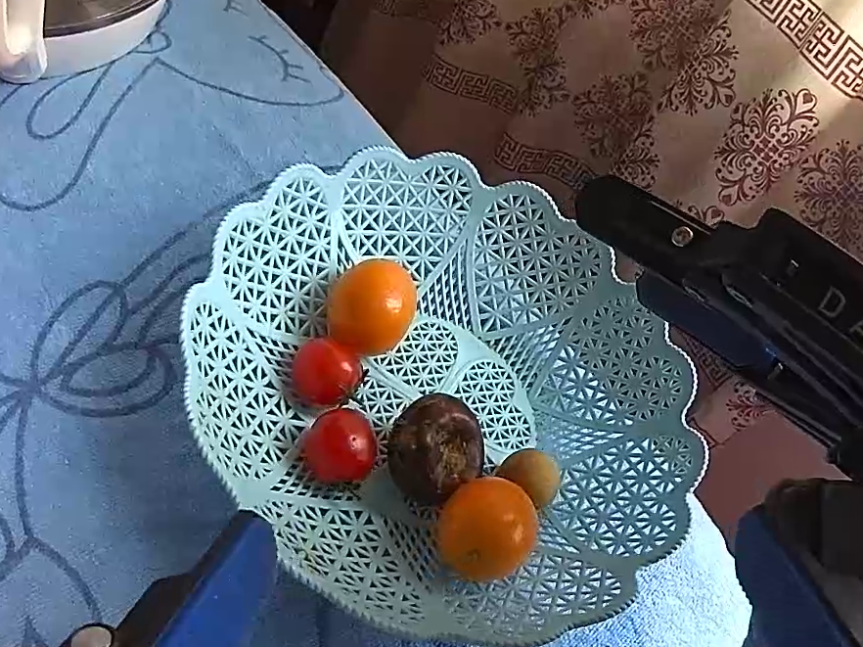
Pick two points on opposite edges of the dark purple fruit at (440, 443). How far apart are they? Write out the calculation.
Actual size ≈ 4.0 cm
Edges: (393, 479), (475, 417)
Size in the image = sqrt((475 - 393)^2 + (479 - 417)^2) = 103 px
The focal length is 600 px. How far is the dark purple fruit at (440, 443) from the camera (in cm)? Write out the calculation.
Depth = focal length * actual size / size in the image = 600 * 4.0 / 103 = 23.3 cm
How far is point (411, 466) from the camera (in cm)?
21.8
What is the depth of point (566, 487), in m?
0.261
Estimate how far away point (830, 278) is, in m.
0.104
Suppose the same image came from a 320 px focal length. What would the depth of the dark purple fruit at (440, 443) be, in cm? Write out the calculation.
Depth = focal length * actual size / size in the image = 320 * 4.0 / 103 = 12.4 cm
